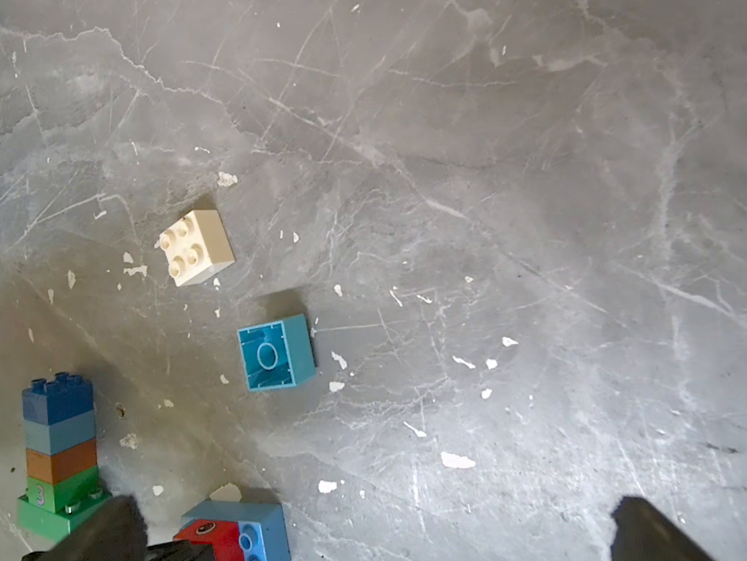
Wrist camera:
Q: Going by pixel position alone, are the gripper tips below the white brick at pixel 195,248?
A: yes
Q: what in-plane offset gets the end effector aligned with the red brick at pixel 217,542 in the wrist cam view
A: left 0.079 metres, down 0.156 metres
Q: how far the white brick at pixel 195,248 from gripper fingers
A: approx. 0.212 metres
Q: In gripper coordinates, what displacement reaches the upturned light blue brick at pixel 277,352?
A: left 0.048 metres, down 0.073 metres, forward 0.143 metres
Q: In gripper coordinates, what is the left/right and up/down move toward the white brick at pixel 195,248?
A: left 0.099 metres, down 0.037 metres
